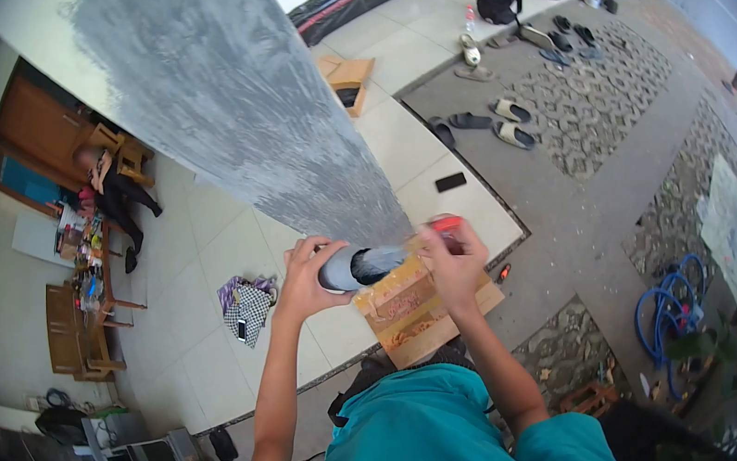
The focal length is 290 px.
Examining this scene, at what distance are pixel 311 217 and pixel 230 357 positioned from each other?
1.342 m

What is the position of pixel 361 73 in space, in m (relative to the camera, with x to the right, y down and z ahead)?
(-0.044, -1.043, 1.696)

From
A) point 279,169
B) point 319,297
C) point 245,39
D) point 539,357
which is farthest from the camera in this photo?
point 539,357

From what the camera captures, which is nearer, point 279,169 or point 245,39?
point 245,39

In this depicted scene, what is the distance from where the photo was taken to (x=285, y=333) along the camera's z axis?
0.388 m

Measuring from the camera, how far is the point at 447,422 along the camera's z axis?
0.298m

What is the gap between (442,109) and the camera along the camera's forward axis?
1.553m

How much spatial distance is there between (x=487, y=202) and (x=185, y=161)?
1.318m

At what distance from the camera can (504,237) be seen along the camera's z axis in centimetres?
127.8

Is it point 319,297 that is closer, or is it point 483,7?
point 319,297

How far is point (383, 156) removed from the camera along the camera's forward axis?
1532 mm

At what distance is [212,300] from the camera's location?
1617 mm

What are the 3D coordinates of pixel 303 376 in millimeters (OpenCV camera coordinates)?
(-352, 794, 1379)

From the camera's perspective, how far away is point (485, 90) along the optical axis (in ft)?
4.958

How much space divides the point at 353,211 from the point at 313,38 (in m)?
2.128

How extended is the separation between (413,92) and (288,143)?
1481 mm

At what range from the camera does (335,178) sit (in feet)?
1.982

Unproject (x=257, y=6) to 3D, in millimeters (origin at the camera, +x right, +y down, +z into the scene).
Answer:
(-134, -269, 244)

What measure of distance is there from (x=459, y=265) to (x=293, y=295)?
235mm

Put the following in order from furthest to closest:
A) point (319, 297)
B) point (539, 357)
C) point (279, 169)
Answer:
point (539, 357)
point (279, 169)
point (319, 297)

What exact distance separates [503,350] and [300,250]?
336 millimetres

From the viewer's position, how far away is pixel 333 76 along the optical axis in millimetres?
1732
